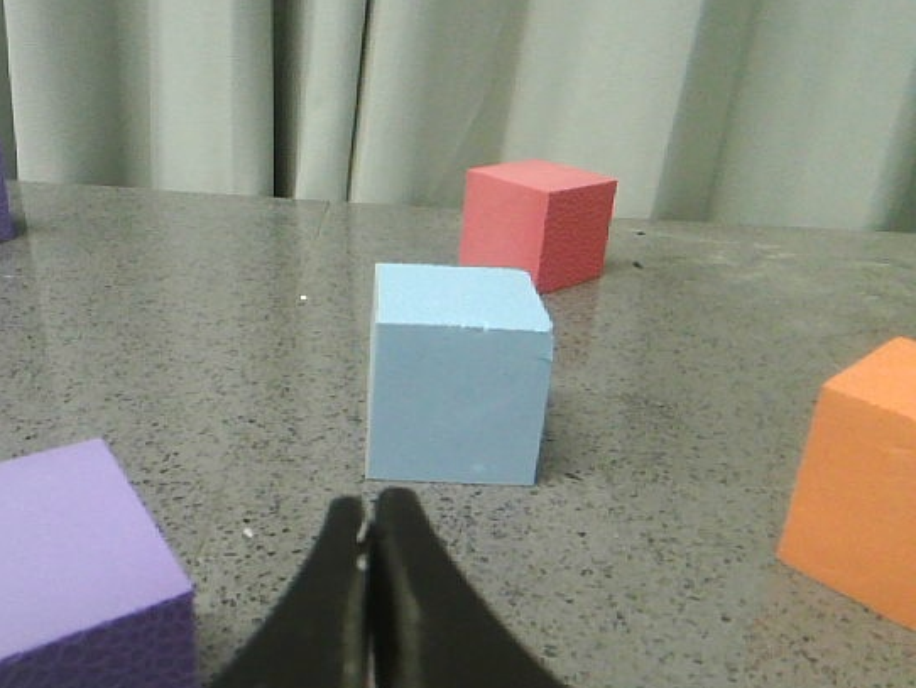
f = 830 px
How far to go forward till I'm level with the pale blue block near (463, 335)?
15 cm.
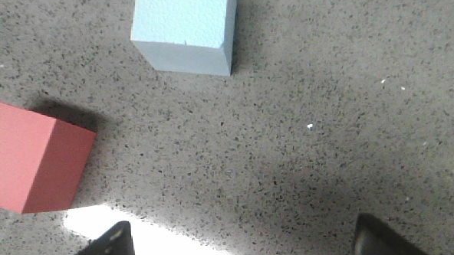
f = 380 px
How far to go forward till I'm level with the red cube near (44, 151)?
12 cm.
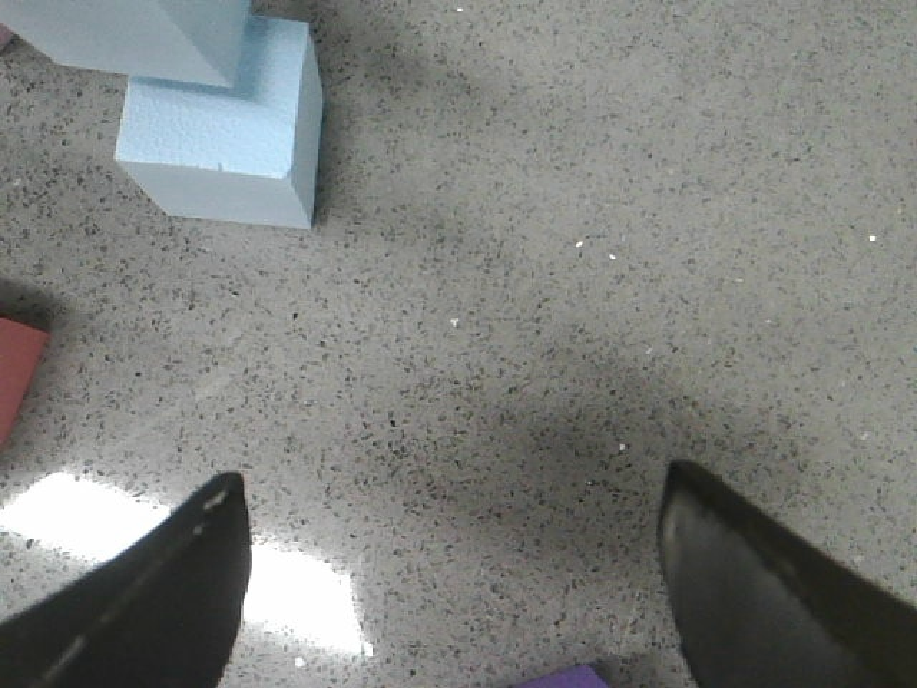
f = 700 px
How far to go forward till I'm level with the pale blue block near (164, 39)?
10 cm.
